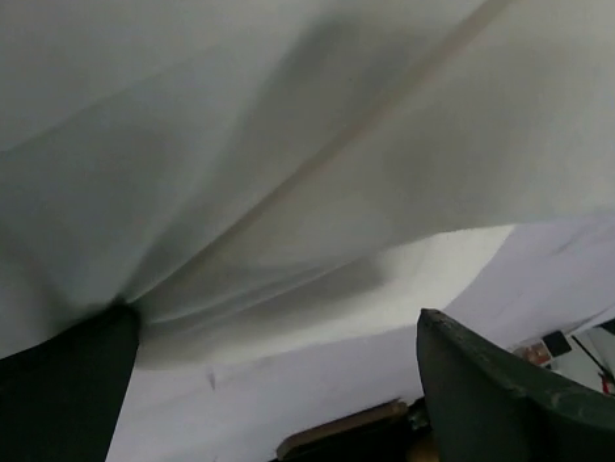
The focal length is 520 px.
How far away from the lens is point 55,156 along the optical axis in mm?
82

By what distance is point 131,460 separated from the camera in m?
0.323

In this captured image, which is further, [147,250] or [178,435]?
[178,435]

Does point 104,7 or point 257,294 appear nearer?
point 104,7

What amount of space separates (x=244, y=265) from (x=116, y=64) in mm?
77

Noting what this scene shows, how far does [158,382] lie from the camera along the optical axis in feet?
0.661

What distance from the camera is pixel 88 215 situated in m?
0.098

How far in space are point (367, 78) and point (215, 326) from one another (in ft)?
0.359

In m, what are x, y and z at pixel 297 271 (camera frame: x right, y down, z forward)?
(-0.003, 0.012, 0.155)

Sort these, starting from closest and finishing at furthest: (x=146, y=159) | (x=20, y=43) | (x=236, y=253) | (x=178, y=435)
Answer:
(x=20, y=43) < (x=146, y=159) < (x=236, y=253) < (x=178, y=435)

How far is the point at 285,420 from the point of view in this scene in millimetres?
441

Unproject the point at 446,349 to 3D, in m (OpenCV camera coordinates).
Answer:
(0.032, 0.027, 0.118)

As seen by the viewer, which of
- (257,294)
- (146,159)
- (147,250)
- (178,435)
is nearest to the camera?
(146,159)

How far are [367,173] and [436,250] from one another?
7.9cm

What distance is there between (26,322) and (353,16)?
0.104 m

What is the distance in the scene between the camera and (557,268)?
0.309m

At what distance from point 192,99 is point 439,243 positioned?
0.130 meters

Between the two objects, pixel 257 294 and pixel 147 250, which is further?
pixel 257 294

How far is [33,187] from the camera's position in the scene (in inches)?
3.39

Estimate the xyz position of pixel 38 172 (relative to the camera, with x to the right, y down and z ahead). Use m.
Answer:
(-0.044, -0.010, 0.084)

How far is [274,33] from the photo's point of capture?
0.078m

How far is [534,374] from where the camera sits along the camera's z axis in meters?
0.093

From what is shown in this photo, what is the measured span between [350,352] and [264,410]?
0.101 metres
